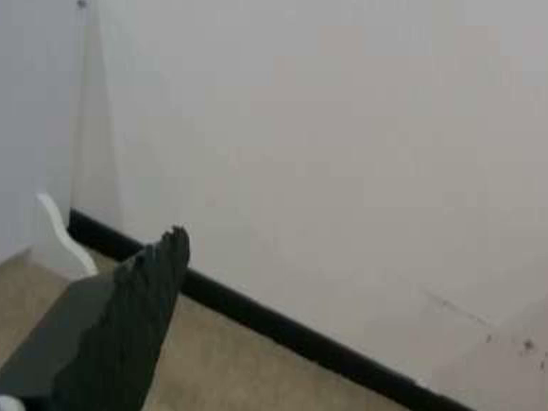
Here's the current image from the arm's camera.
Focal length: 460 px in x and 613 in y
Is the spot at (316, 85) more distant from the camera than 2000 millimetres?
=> no
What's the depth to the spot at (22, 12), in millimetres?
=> 818 millimetres
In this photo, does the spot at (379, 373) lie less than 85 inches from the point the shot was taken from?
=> yes
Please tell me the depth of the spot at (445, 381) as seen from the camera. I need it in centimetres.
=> 90.2 centimetres
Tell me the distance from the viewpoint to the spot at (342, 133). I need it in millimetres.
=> 863 millimetres
